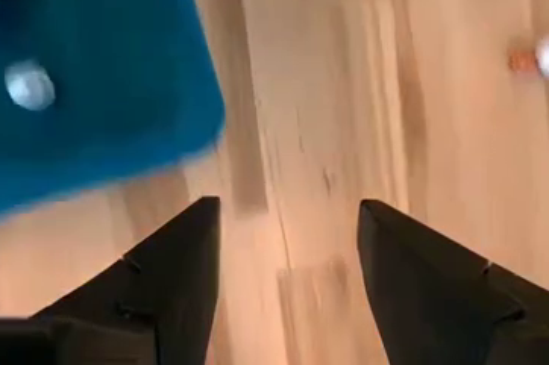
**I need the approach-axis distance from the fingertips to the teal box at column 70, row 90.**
~15.2 cm

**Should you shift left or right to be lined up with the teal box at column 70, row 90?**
Left

